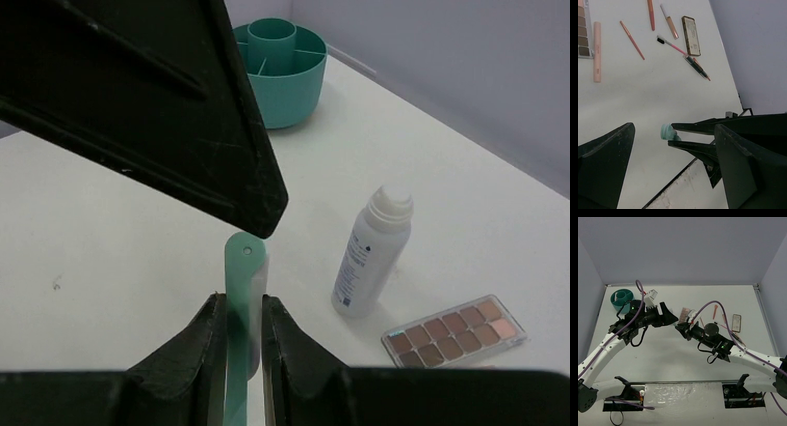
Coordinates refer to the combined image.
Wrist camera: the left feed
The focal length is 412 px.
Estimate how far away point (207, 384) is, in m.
0.08
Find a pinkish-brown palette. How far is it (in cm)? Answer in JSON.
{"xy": [453, 332], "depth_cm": 38.9}
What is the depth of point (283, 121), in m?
0.55
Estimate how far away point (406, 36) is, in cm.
63.1
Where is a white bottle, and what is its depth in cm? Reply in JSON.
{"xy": [373, 254], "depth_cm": 32.1}
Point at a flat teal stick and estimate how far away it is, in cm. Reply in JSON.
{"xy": [245, 260], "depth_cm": 15.0}
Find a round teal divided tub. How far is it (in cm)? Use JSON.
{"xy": [279, 67], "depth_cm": 53.1}
